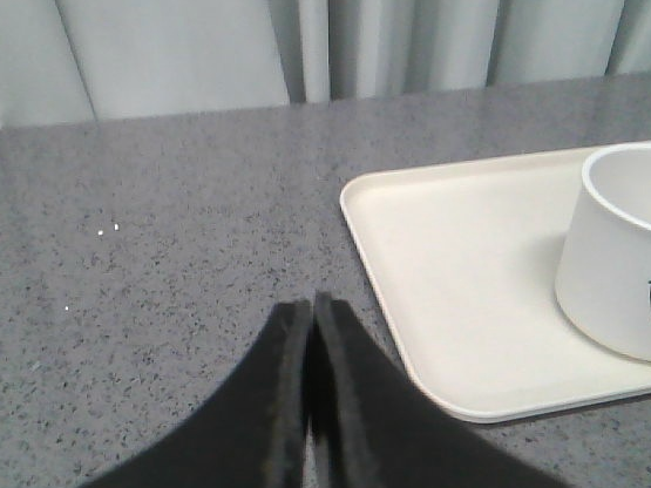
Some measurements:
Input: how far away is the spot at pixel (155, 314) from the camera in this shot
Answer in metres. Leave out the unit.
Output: 0.351
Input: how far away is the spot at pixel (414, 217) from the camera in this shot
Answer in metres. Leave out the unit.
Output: 0.425
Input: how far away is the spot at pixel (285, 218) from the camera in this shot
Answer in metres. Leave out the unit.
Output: 0.427
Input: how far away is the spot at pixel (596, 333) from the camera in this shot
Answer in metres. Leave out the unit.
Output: 0.332
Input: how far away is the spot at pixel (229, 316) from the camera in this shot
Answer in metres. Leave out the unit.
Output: 0.351
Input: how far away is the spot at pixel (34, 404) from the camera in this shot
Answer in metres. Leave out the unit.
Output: 0.302
